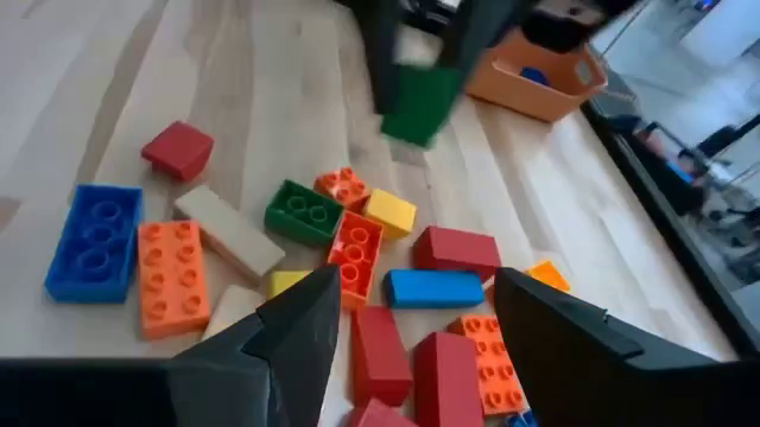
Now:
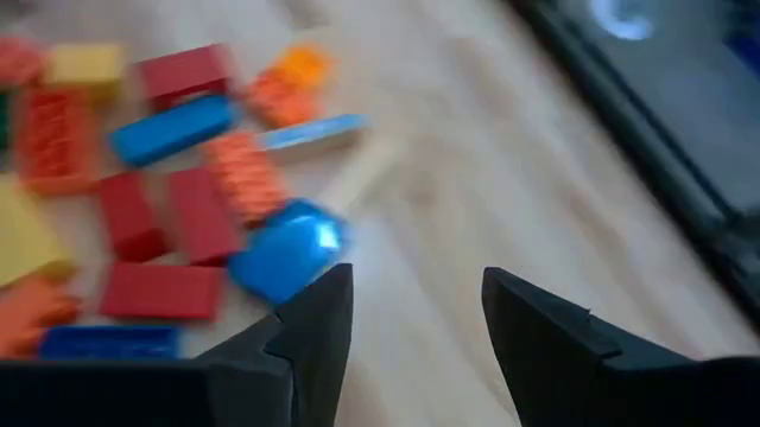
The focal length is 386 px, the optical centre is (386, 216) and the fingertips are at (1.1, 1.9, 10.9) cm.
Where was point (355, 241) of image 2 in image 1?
out of view
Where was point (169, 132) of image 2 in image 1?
[430, 289]
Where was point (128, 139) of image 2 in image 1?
[396, 281]
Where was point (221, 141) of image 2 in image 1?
[475, 318]
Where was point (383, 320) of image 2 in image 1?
out of view
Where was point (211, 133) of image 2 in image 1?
[462, 305]
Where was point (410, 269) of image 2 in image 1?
out of view
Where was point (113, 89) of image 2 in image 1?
[399, 236]
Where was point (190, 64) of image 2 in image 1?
[470, 243]
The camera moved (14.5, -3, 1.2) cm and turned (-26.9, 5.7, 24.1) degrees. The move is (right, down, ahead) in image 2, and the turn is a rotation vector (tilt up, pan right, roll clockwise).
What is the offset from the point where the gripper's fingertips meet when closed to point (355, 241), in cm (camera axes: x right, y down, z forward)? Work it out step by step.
Same point in image 1: out of view, so can't triangulate
Estimated depth ≈ 28.1 cm
Right of the camera = (x - centre x) · depth / focal length = (355 - 386) · 28.1 / 386 = -2.3 cm
Down from the camera = (y - centre y) · depth / focal length = (241 - 216) · 28.1 / 386 = 1.8 cm
Offset = (right, down, depth) - fingertips = (-2.3, 1.8, 28.1) - (1.1, 1.9, 10.9) = (-3.4, -0.1, 17.2) cm
If I closed now, would that point be between the fingertips? no
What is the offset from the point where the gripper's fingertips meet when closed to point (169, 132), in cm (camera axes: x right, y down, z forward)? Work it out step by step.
Same point in image 1: (430, 289)
Lens distortion: small
Without the rotation = (430, 289) rotated by (26.9, -5.7, -24.1) degrees = (380, 92)
Disparity in x = 380 - 169 = 211 px
Pixels from centre = 380 - 386 = -6 px
Depth = (focal length · move right - pixels from centre · move ahead) / disparity = (386 · 14.5 - (-6) · 1.2) / 211 = (5597 - (-7.2)) / 211 = 5604.2 / 211 = 26.6 cm
Right of the camera ≈ -15.1 cm
Down from the camera ≈ -5.9 cm
Offset = (right, down, depth) - fingertips = (-15.1, -5.9, 26.6) - (1.1, 1.9, 10.9) = (-16.2, -7.8, 15.7) cm
If I closed now, would that point be between the fingertips? no
